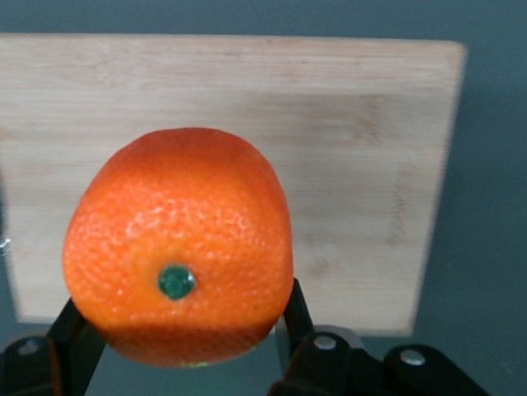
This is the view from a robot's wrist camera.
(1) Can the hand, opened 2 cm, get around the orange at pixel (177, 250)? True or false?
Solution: false
